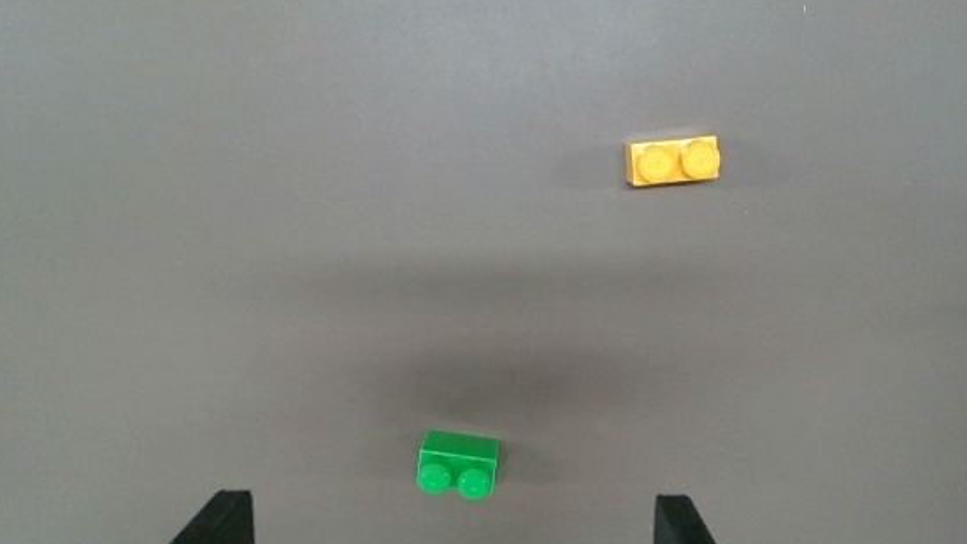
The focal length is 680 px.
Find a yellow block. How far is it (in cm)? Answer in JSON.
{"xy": [667, 160], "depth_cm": 48.5}
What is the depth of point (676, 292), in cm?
55.0
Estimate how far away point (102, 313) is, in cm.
57.2
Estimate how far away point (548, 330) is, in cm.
56.0
